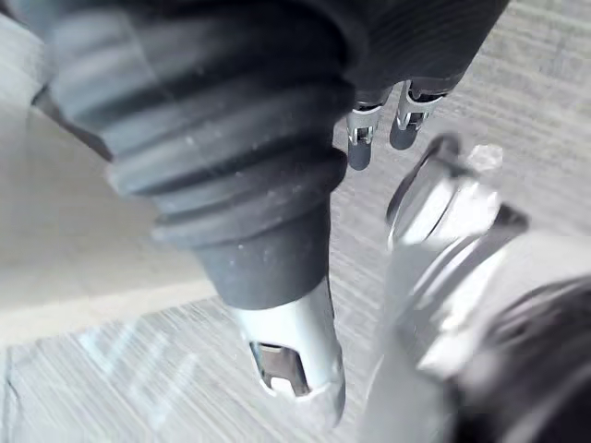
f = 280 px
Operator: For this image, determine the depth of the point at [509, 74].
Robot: approx. 50.4 cm
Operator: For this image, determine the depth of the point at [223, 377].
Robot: approx. 70.8 cm
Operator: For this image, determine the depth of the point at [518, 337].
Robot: approx. 12.4 cm
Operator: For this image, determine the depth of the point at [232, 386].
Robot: approx. 70.0 cm
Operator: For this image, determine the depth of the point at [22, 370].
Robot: approx. 90.7 cm
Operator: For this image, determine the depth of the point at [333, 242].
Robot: approx. 60.3 cm
